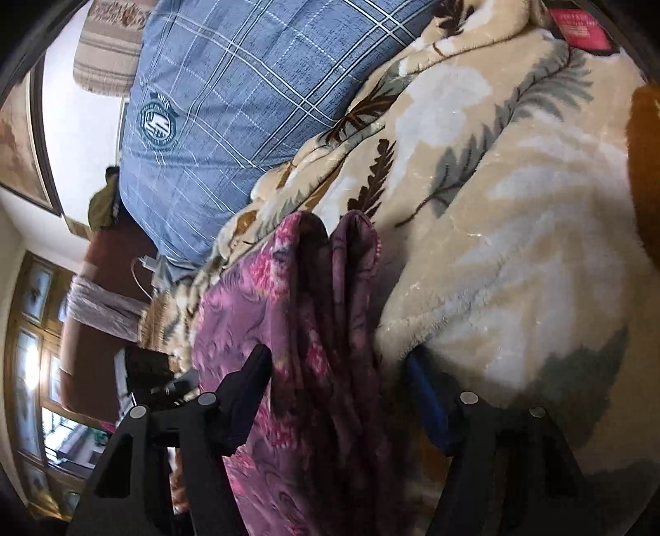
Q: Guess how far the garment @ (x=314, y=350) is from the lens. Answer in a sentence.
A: The z-distance from the camera to the garment @ (x=314, y=350) is 10.0 cm.
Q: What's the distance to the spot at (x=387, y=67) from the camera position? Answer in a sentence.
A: The distance from the camera to the spot at (x=387, y=67) is 19.2 cm.
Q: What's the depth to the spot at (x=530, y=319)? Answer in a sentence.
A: The scene depth at the spot at (x=530, y=319) is 7.2 cm.
